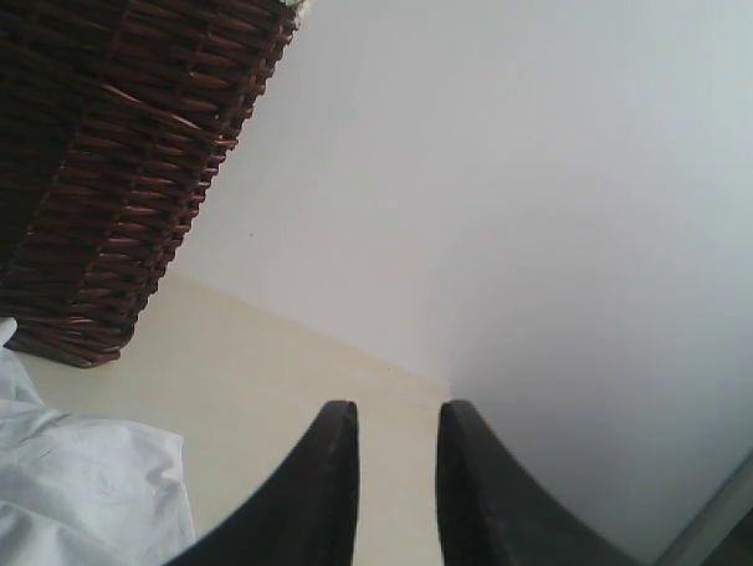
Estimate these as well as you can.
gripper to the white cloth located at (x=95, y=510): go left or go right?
Left.
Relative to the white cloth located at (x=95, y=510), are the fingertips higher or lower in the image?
Higher.
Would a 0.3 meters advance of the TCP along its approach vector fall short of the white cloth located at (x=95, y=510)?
No.
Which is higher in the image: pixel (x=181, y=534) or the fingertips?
The fingertips.
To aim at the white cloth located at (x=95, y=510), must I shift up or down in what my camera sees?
Down.
